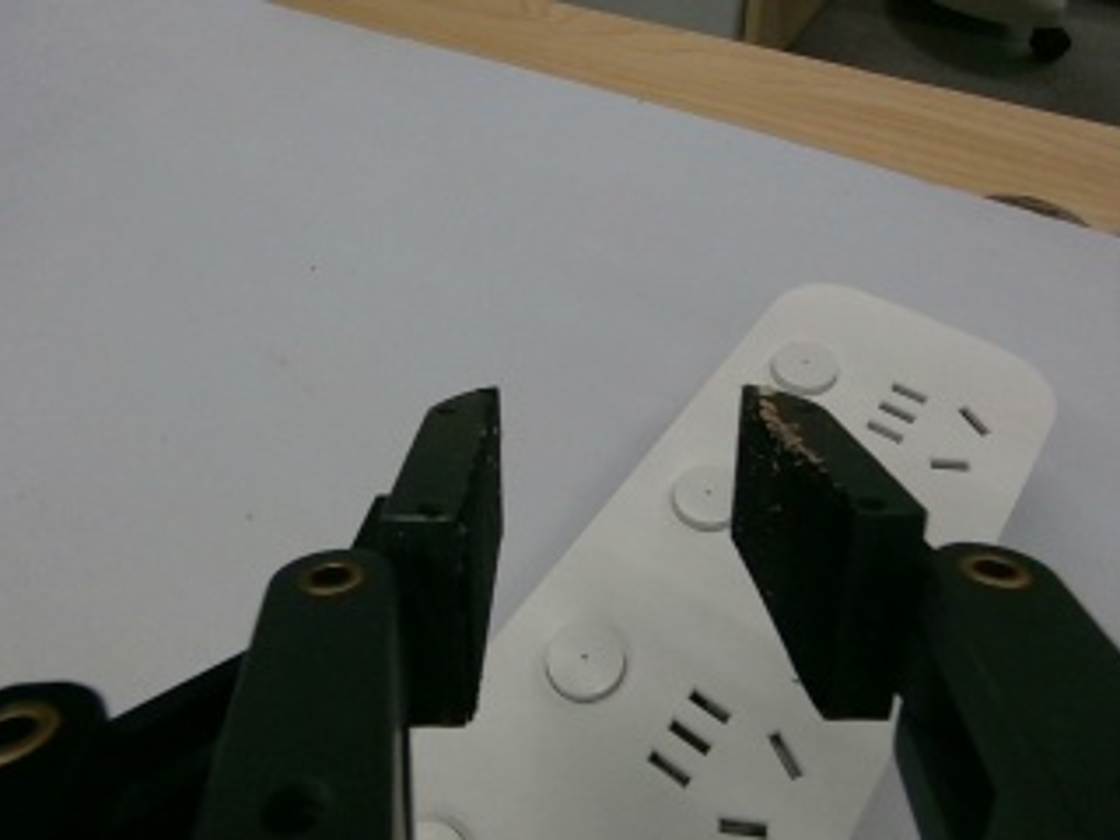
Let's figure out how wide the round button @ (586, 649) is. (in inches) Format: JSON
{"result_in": 0.6}
